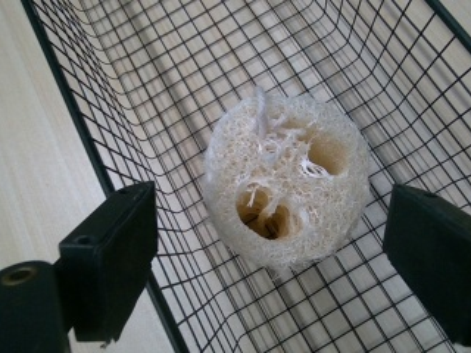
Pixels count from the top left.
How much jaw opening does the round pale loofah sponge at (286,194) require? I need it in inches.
2.3

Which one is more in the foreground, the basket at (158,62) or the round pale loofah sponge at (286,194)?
round pale loofah sponge

